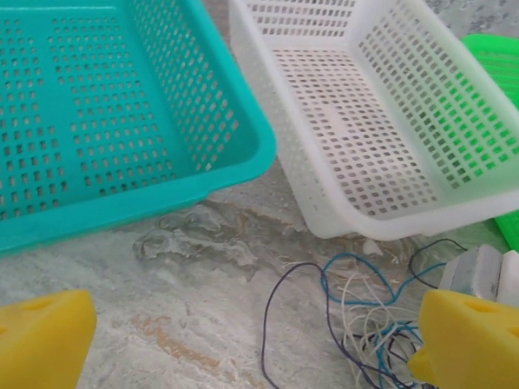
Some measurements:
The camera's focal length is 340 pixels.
[request] Is 700 mm forward too short, in the sense that the gripper's fingertips would stop short of the white basket seen at 400,145?
[reply] No.
[request] is the teal basket seen at 114,111 left of the gripper?
[reply] Yes.
[request] To be horizontally centred in the wrist-camera photo, does the white basket seen at 400,145 need to move right or left?
[reply] left
